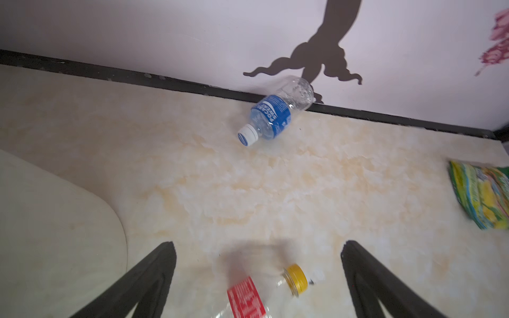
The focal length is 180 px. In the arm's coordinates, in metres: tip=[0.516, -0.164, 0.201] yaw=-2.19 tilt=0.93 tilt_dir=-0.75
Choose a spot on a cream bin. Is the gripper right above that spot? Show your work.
Cream bin: pixel (55, 220)
Going straight down, the gripper lands at: (233, 248)
Gap right in the image ≈ -0.167 m
Gap up in the image ≈ 0.024 m
Image right, in the arm's axes = (cos(yaw), sin(yaw)) = (cos(-2.19), sin(-2.19)) = (-0.580, -0.814)
Image up, in the arm's axes = (-sin(yaw), cos(yaw)) = (0.814, -0.580)
Move = gap right × image right + gap up × image up = -0.167 × (-0.580, -0.814) + 0.024 × (0.814, -0.580) = (0.116, 0.122) m
Goal = tip + move = (0.516, -0.164) + (0.116, 0.122) = (0.632, -0.042) m
Distance to move = √(0.116² + 0.122²) = 0.168 m
Lined up (within 0.02 m)? 0.168 ≥ 0.02, so no
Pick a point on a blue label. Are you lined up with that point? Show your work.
Blue label: pixel (275, 114)
Going straight down, the gripper lands at: (233, 248)
Gap right in the image ≈ 0.054 m
Gap up in the image ≈ 0.184 m
Image right, in the arm's axes = (cos(yaw), sin(yaw)) = (cos(-2.19), sin(-2.19)) = (-0.580, -0.814)
Image up, in the arm's axes = (-sin(yaw), cos(yaw)) = (0.814, -0.580)
Move = gap right × image right + gap up × image up = 0.054 × (-0.580, -0.814) + 0.184 × (0.814, -0.580) = (0.118, -0.151) m
Goal = tip + move = (0.516, -0.164) + (0.118, -0.151) = (0.634, -0.315) m
Distance to move = √(0.118² + (-0.151)²) = 0.192 m
Lined up (within 0.02 m)? 0.192 ≥ 0.02, so no
